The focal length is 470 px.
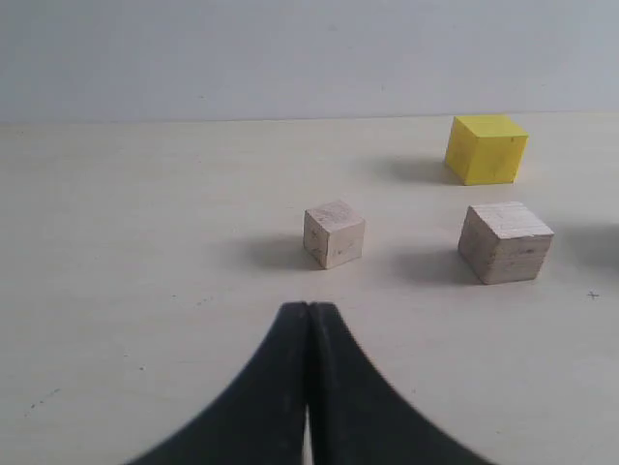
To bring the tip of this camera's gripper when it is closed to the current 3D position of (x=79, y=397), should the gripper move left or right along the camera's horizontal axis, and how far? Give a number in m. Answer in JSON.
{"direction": "left", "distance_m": 0.145}

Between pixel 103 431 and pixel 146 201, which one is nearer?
pixel 103 431

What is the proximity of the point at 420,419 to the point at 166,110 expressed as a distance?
0.636m

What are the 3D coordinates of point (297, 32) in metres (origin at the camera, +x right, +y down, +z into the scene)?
(-0.013, -0.230, 0.617)

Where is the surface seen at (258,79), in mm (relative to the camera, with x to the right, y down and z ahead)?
(-66, -177, 644)

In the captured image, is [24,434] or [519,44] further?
[519,44]

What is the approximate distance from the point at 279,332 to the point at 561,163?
599mm

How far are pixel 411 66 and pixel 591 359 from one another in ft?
1.472

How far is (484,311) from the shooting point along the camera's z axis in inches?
14.96

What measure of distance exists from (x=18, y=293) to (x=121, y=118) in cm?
32.9

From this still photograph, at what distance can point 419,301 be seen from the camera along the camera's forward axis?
0.385m

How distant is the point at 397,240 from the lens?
451mm

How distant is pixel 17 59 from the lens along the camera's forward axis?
23.06 inches

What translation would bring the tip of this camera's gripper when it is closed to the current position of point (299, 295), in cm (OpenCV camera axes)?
(-0.8, 3.7, 26.6)

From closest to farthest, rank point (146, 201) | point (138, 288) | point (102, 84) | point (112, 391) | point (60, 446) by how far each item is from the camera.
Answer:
point (60, 446) → point (112, 391) → point (138, 288) → point (146, 201) → point (102, 84)

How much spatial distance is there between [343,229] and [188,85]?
1.152 feet

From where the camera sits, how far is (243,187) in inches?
20.49

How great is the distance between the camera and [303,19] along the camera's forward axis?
61.0 centimetres

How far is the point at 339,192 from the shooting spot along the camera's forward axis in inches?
20.43

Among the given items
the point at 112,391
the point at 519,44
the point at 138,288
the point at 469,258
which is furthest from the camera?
the point at 519,44

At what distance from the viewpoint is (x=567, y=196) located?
53.3cm

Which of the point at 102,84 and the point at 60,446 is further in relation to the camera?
the point at 102,84

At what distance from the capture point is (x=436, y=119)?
0.699 meters

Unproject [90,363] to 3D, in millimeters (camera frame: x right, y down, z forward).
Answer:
(-147, 103, 325)

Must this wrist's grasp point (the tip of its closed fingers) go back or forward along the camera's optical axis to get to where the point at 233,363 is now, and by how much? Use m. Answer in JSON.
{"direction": "forward", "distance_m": 0.209}

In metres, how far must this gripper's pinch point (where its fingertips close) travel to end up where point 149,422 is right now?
0.220

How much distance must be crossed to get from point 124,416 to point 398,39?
21.61 inches
